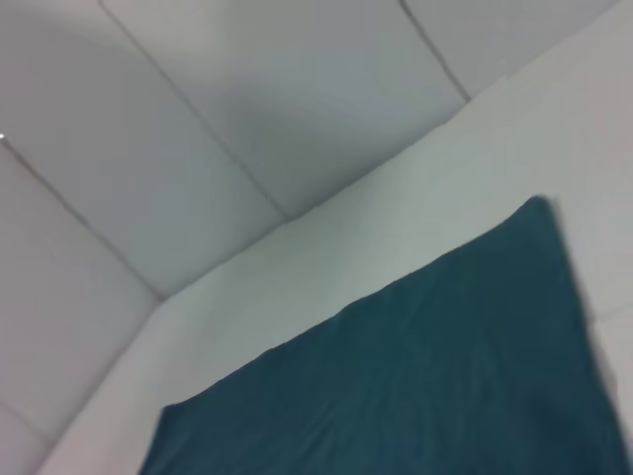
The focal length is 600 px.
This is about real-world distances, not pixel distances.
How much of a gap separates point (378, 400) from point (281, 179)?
0.637 metres

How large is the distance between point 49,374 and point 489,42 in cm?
91.4

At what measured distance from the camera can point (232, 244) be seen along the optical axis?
1180mm

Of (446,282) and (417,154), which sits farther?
(417,154)

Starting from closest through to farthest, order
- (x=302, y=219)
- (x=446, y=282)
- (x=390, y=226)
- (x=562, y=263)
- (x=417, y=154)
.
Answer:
(x=562, y=263) < (x=446, y=282) < (x=390, y=226) < (x=417, y=154) < (x=302, y=219)

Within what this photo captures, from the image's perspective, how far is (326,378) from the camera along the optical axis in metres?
0.568

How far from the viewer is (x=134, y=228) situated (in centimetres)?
122.3

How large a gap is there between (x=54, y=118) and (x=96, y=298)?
354 mm

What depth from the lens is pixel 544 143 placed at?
643 millimetres

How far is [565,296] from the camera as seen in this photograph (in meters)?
0.432

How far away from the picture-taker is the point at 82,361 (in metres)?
1.130

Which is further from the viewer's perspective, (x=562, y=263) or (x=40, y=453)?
(x=40, y=453)

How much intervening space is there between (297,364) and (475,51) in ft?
1.759

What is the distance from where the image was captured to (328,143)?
1.001 metres

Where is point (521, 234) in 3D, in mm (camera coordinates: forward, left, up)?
(530, -176, 6)

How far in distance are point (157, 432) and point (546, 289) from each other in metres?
0.510

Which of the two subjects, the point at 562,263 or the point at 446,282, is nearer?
the point at 562,263

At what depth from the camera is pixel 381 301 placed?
2.011ft

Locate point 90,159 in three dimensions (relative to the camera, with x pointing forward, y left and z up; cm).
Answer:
(114.8, 44.0, 15.3)

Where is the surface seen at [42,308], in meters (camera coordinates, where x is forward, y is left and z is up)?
(1.111, 0.514, -0.124)

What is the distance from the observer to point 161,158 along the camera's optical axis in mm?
1104

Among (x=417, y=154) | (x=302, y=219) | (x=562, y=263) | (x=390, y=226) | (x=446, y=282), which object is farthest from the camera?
(x=302, y=219)

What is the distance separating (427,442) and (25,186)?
103.4 centimetres
